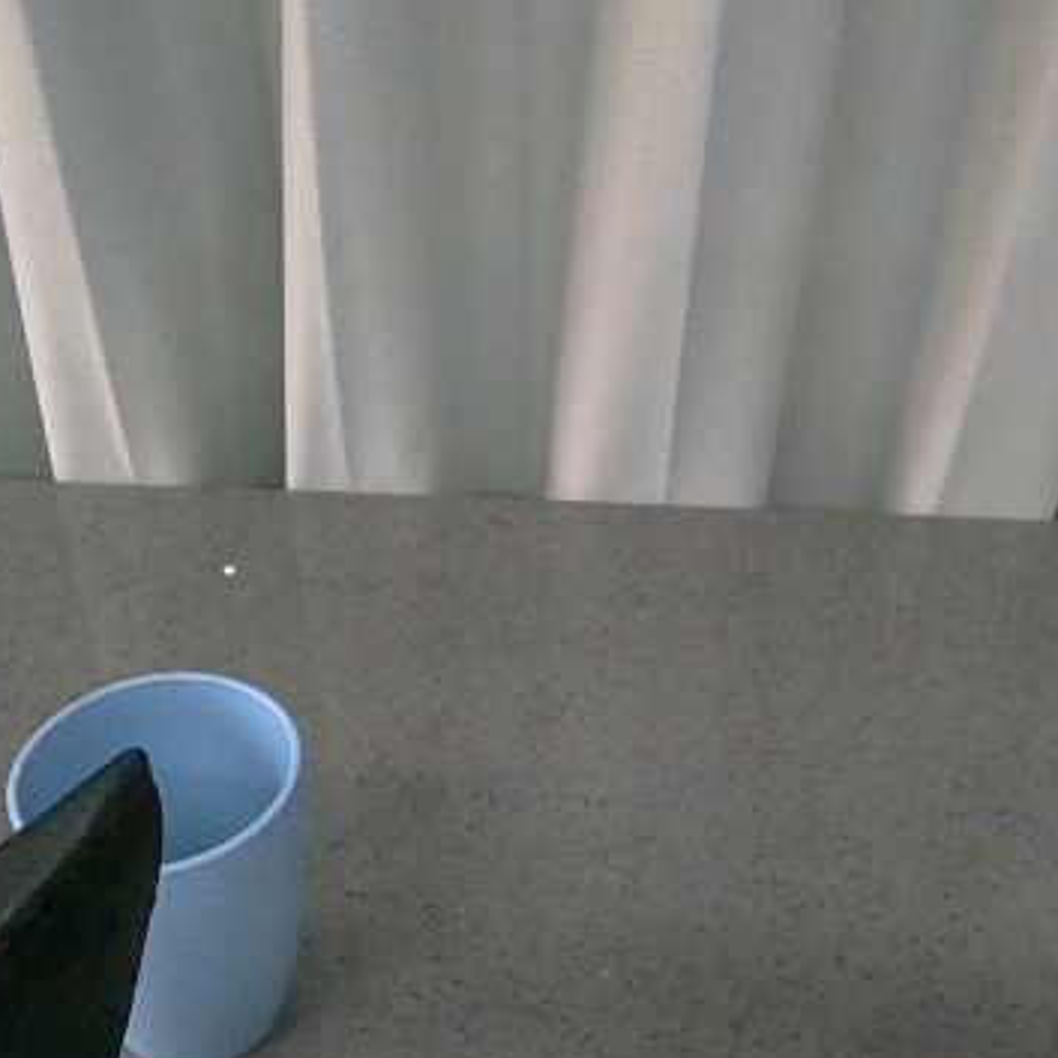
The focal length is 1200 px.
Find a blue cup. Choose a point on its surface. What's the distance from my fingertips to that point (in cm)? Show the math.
Where the fingertips would meet: pixel (639, 793), depth ≈ 10.2 cm
Blue cup: pixel (220, 741), depth ≈ 37.5 cm
Ahead = object depth - fingertip depth = 37.5 - 10.2 = 27.3 cm
Right of the fingertips ≈ -10.7 cm
Down from the fingertips ≈ 4.1 cm
Total distance = sqrt(ahead^2 + right^2 + down^2) = sqrt(27.3^2 + (-10.7)^2 + 4.1^2) = 29.6 cm
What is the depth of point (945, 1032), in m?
0.39
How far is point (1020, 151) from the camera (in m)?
0.55
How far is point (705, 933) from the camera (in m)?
0.42
